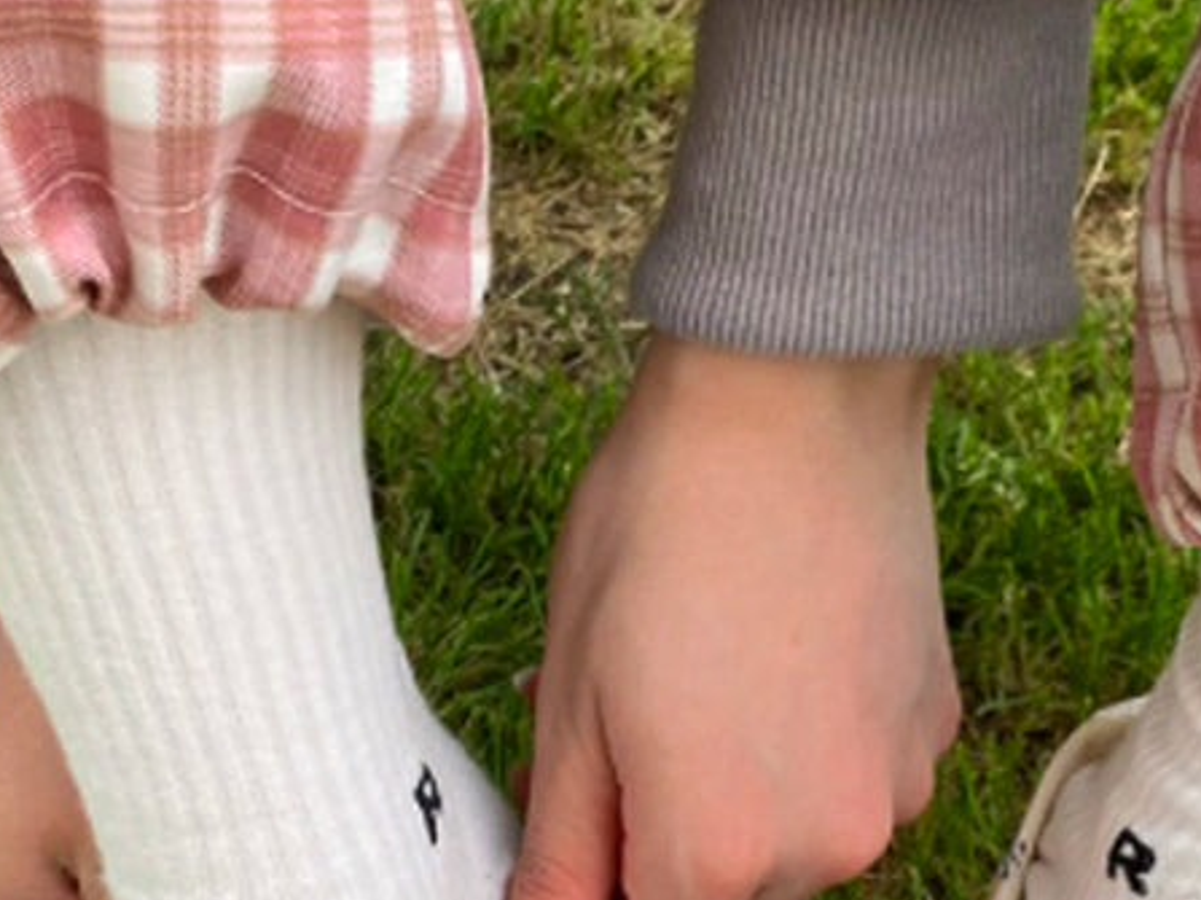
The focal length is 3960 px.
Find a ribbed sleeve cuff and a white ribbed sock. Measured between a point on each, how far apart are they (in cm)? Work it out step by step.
Ribbed sleeve cuff: at (871, 170), depth ≈ 70.1 cm
White ribbed sock: at (229, 654), depth ≈ 67.7 cm
Offset across the image ≈ 14.1 cm
Depth offset = 70.1 − 67.7 = 2.4 cm
Distance = √(offset across the image² + depth offset²) = √(14.1² + 2.4²) = 14.3 cm
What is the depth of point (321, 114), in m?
0.609
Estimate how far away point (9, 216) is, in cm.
60.5
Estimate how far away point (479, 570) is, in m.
0.961
